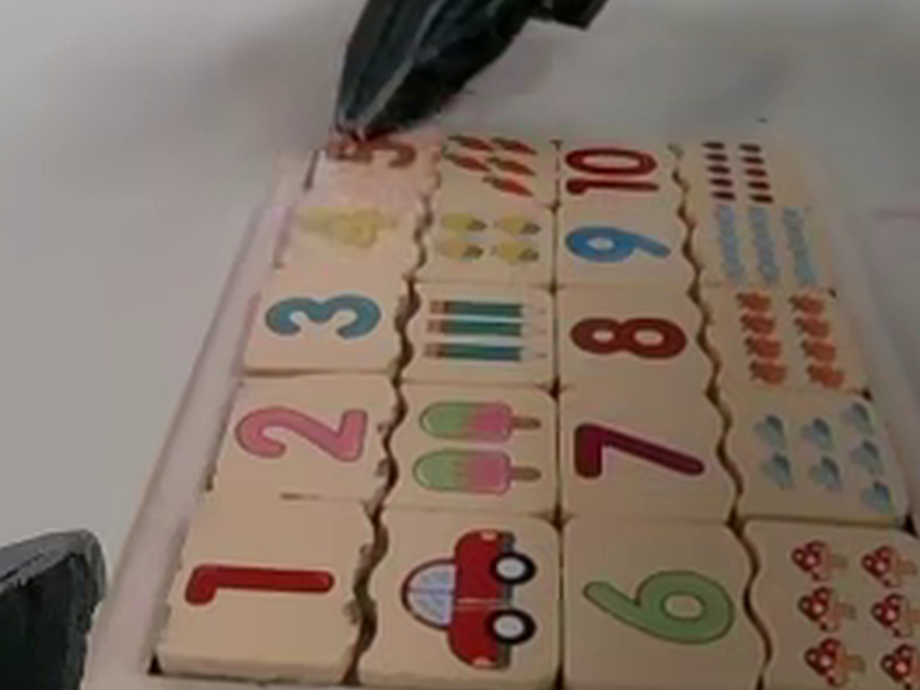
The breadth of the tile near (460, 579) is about 3 centimetres.
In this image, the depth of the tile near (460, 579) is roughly 20 centimetres.
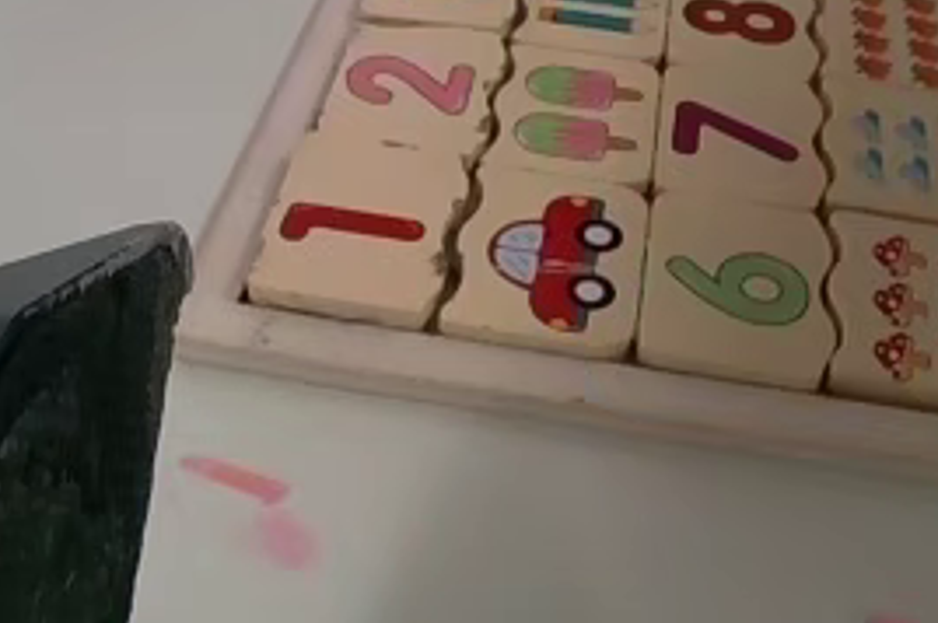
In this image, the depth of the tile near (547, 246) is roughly 21 centimetres.
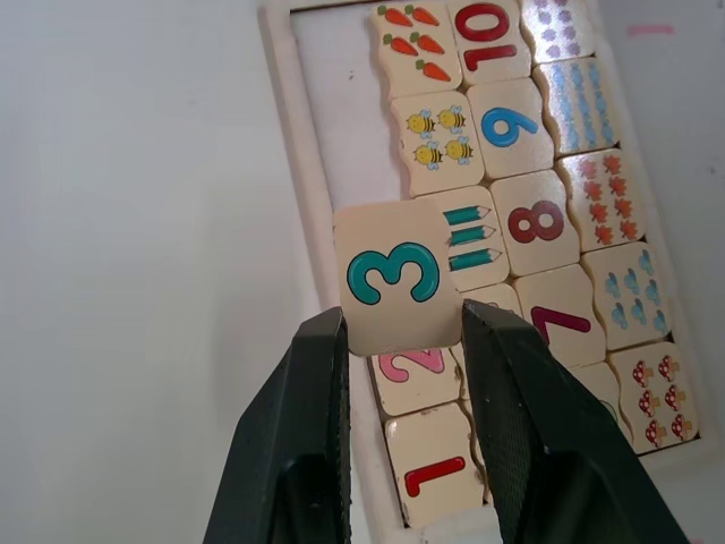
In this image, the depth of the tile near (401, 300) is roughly 10 centimetres.
